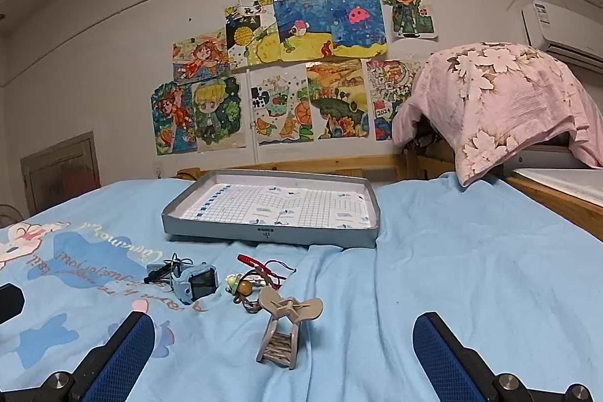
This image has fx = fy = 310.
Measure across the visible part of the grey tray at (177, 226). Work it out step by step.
True span ≈ 37.5 cm
Opposite edges: (173, 200), (379, 214)
Span in the image = sqrt((379 - 173)^2 + (214 - 200)^2) = 206 px
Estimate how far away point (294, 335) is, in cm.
22.1
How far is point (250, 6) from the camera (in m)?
1.21
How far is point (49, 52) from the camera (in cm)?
145.8
